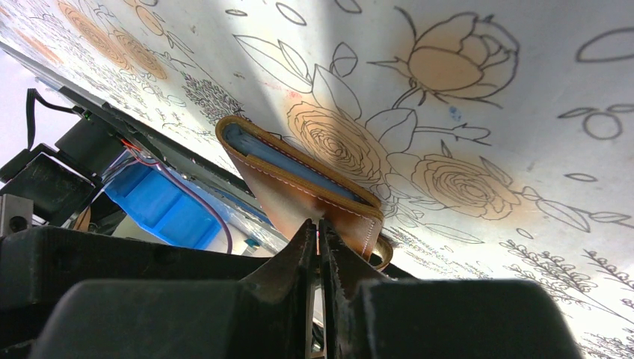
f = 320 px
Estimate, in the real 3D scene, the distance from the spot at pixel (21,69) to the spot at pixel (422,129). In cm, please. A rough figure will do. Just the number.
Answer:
77
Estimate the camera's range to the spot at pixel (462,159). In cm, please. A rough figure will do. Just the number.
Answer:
7
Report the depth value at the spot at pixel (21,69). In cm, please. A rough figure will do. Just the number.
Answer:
57
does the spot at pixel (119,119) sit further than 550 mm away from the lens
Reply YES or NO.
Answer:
NO
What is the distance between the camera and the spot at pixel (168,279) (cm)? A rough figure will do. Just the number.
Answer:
12
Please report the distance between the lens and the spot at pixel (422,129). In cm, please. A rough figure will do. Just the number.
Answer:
7
